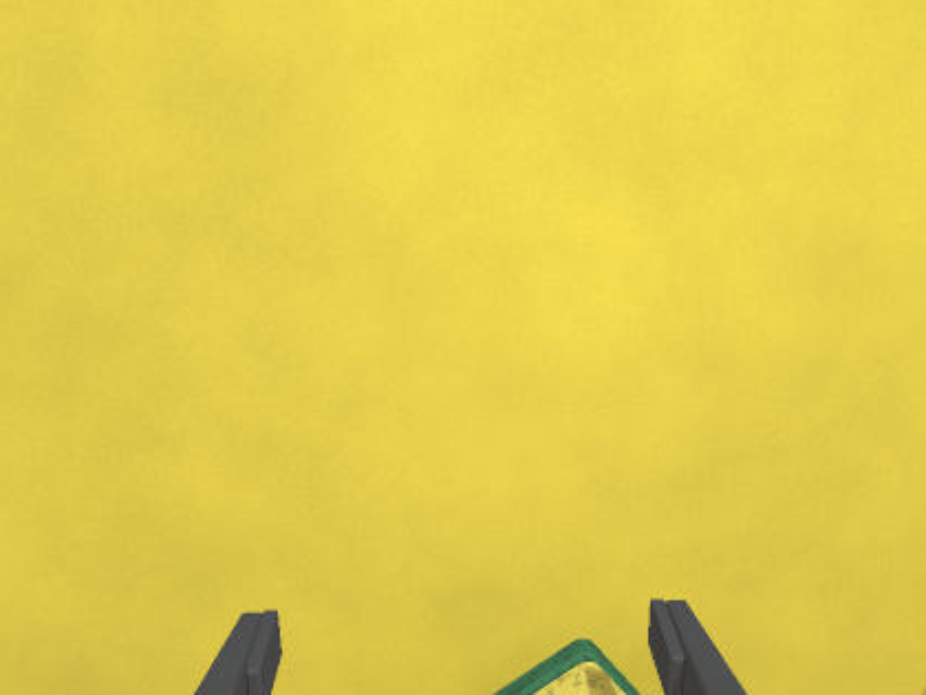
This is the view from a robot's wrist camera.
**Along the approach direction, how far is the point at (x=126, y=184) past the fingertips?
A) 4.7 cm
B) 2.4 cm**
B

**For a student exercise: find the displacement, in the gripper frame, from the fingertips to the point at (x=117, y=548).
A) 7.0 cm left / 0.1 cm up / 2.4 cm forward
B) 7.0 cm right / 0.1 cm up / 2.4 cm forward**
A

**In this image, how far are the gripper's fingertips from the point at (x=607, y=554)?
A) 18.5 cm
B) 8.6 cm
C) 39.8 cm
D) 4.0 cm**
D

